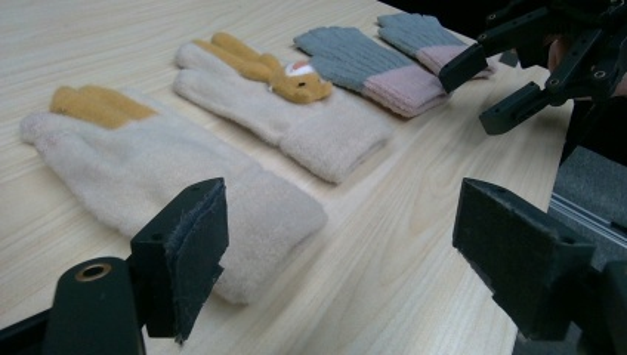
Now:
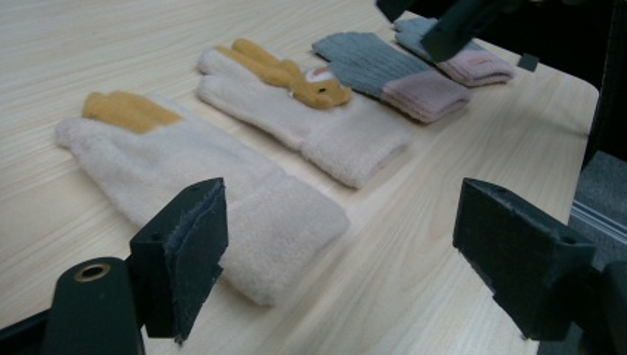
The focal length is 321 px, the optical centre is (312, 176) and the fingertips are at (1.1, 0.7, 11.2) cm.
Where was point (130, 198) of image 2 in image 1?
[98, 196]
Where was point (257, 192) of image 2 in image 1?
[233, 188]
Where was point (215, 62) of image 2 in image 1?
[192, 56]
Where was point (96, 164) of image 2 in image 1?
[63, 161]
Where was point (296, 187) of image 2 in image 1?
[273, 182]
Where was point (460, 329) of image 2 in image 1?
[438, 323]
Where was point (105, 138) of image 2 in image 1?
[73, 133]
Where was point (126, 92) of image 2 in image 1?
[98, 86]
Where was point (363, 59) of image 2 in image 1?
[344, 54]
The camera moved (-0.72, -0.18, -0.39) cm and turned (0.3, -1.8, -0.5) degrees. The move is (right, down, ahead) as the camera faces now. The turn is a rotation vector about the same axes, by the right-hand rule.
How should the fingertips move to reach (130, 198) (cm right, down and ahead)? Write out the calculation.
Same point in image 1: (98, 196)
Lens distortion: small
Without the rotation = (98, 196) rotated by (-0.3, 1.8, 0.5) degrees = (112, 195)
Shift in x = 112 − 130 = -18 px
Pixels from centre = 112 − 312 = -200 px
Depth = (focal length × move right − pixels from centre × move ahead) ÷ shift = (321 × (-0.72) − (-200) × (-0.39)) ÷ (-18) = (-231.12 − 78) ÷ (-18) = -309.12 ÷ (-18) = 17.2 cm
Right of the camera = (x − centre x) × depth ÷ focal length = (130 − 312) × 17.2 ÷ 321 = -9.8 cm
Down from the camera = (y − centre y) × depth ÷ focal length = (198 − 176) × 17.2 ÷ 321 = 1.2 cm
Offset = (right, down, depth) − fingertips = (-9.8, 1.2, 17.2) − (1.1, 0.7, 11.2) = (-10.9, 0.5, 6.0) cm
Would closing now pinch that exact spot? no
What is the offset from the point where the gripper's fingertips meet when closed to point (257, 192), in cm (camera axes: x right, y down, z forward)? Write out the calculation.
Same point in image 1: (233, 188)
Lens distortion: small
Without the rotation = (233, 188) rotated by (-0.3, 1.8, 0.5) degrees = (243, 189)
Shift in x = 243 − 257 = -14 px
Pixels from centre = 243 − 312 = -69 px
Depth = (focal length × move right − pixels from centre × move ahead) ÷ shift = (321 × (-0.72) − (-69) × (-0.39)) ÷ (-14) = (-231.12 − 26.91) ÷ (-14) = -258.03 ÷ (-14) = 18.4 cm
Right of the camera = (x − centre x) × depth ÷ focal length = (257 − 312) × 18.4 ÷ 321 = -3.2 cm
Down from the camera = (y − centre y) × depth ÷ focal length = (192 − 176) × 18.4 ÷ 321 = 0.9 cm
Offset = (right, down, depth) − fingertips = (-3.2, 0.9, 18.4) − (1.1, 0.7, 11.2) = (-4.3, 0.2, 7.2) cm
Would closing now pinch that exact spot? no
